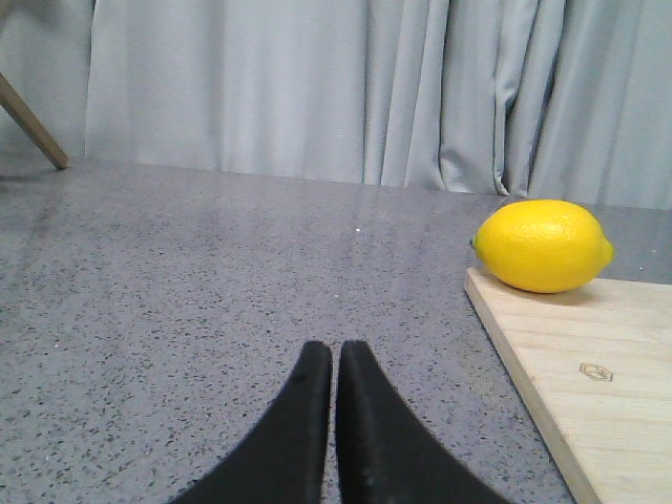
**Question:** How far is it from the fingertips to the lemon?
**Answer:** 261 millimetres.

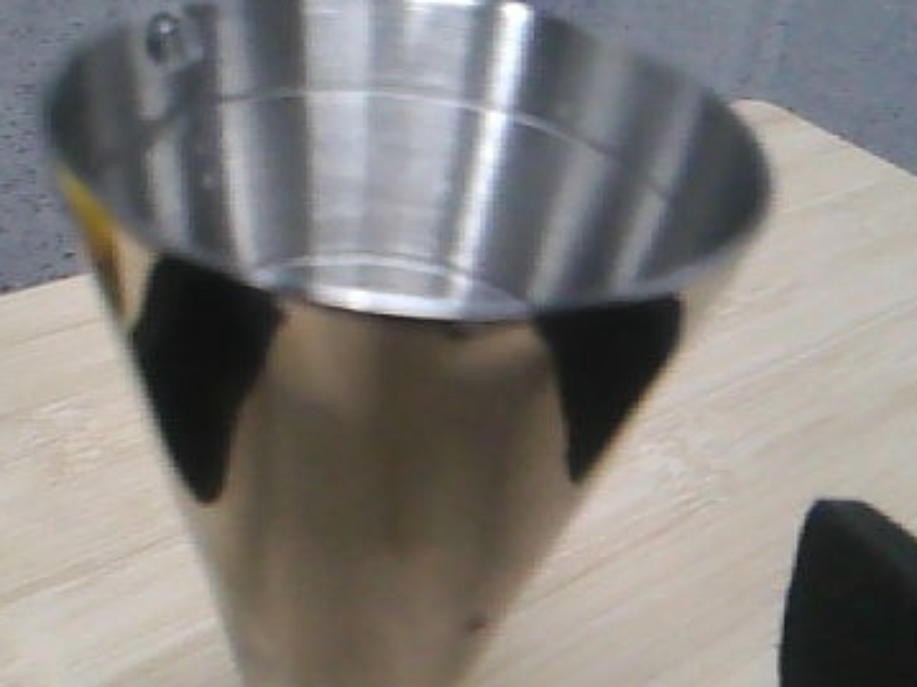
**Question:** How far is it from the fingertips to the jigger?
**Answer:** 37 millimetres.

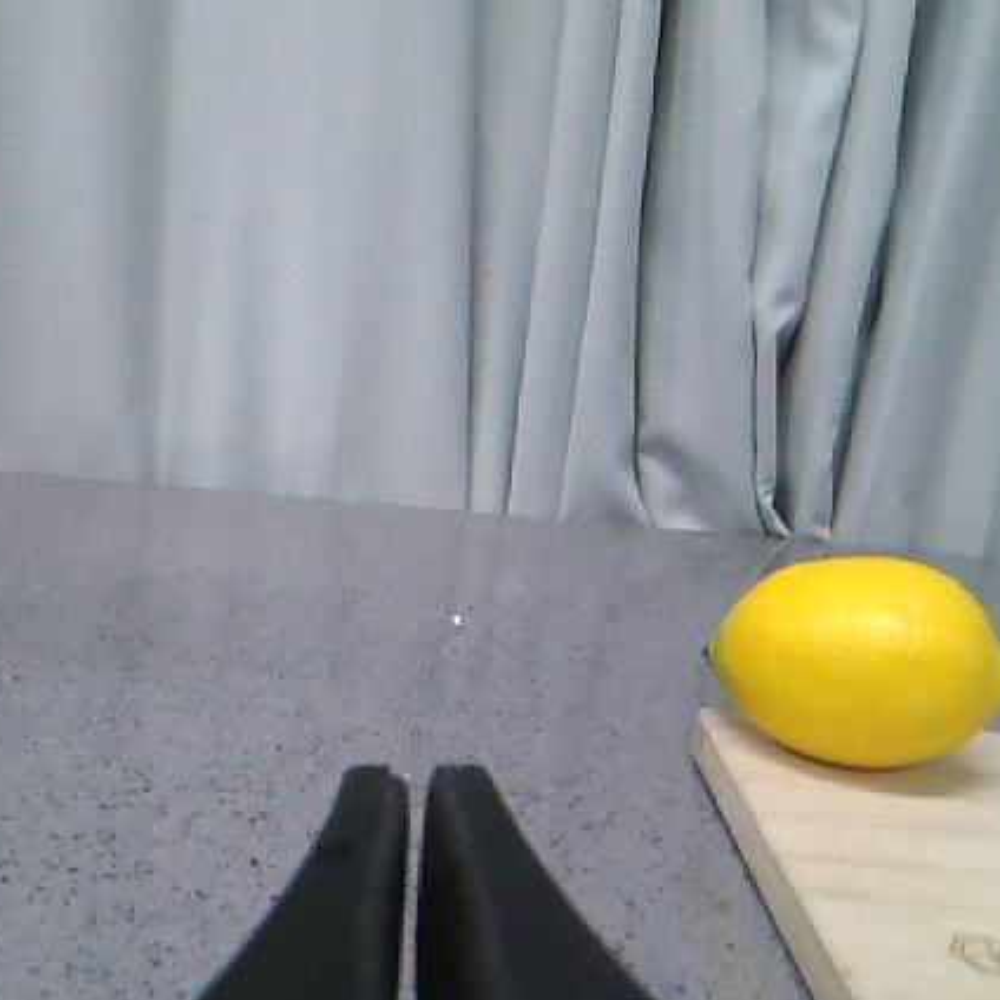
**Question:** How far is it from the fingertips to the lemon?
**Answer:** 265 millimetres.

